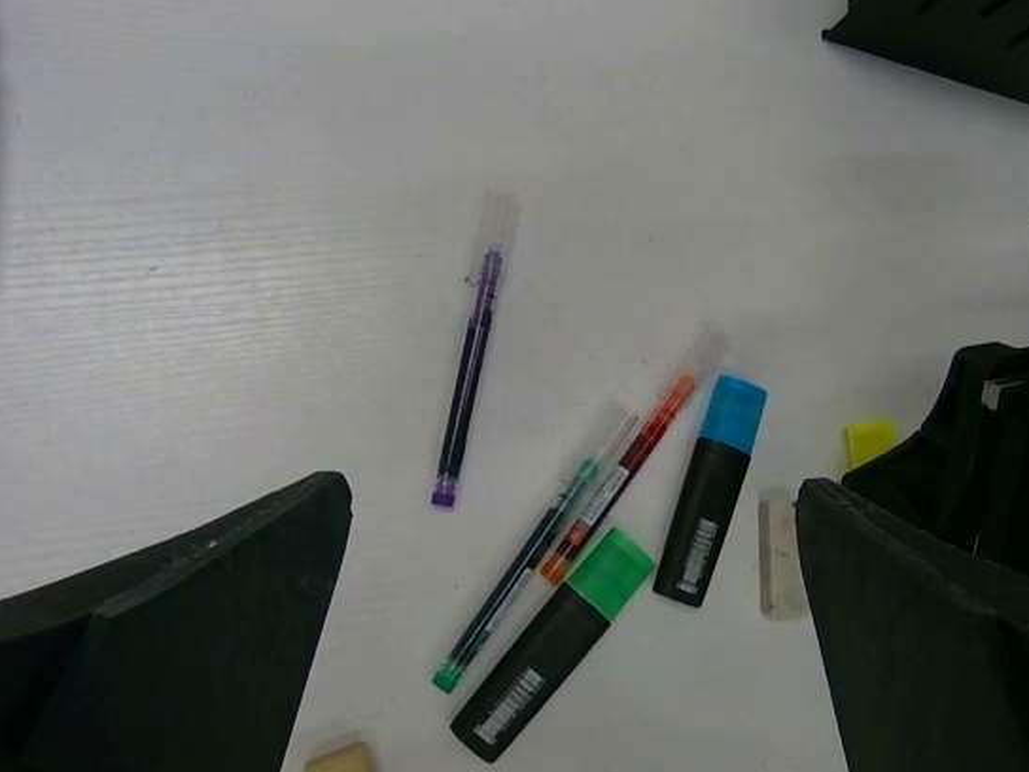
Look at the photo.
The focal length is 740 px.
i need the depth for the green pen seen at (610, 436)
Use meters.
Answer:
Roughly 0.334 m from the viewpoint.
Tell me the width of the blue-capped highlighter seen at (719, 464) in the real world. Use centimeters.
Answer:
It's about 2.5 cm across.
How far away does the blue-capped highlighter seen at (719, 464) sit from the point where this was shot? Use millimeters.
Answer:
333 mm from the camera.
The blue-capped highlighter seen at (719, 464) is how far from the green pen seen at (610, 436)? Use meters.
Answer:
Roughly 0.051 m.
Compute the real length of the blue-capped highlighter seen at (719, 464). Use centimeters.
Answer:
Estimated 10.4 cm.
